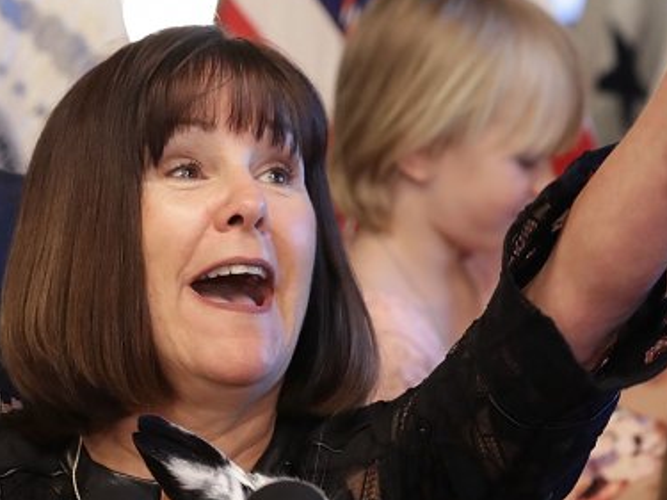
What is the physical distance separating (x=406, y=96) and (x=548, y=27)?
1.01 feet

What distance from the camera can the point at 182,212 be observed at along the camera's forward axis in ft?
7.37

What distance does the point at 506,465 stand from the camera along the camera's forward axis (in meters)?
2.05

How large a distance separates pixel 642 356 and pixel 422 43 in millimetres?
1830

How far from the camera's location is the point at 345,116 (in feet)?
12.9

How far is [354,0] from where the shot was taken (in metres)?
4.50

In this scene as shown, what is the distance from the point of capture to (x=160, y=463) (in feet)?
6.66

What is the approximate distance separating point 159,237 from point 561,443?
0.48 meters

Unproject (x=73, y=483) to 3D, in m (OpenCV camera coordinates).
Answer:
(-0.28, 0.25, 2.33)

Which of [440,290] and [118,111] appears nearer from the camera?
[118,111]

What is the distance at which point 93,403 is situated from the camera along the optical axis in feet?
7.56

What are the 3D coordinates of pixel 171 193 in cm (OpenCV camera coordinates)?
(-17, -6, 227)

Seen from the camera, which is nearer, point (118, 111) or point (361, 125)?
point (118, 111)

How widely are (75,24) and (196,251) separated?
206 cm

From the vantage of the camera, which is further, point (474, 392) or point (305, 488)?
point (474, 392)

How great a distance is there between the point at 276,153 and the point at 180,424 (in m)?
0.30

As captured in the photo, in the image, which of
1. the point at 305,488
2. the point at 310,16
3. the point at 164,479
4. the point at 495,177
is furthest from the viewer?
the point at 310,16

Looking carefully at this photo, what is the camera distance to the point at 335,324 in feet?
7.82

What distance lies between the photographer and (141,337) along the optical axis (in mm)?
2257

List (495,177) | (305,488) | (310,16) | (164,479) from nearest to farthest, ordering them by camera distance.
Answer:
(305,488)
(164,479)
(495,177)
(310,16)

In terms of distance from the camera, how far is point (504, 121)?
3835 millimetres

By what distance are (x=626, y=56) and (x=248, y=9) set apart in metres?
0.93

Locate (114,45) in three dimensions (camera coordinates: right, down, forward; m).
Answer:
(-0.41, -0.39, 4.18)
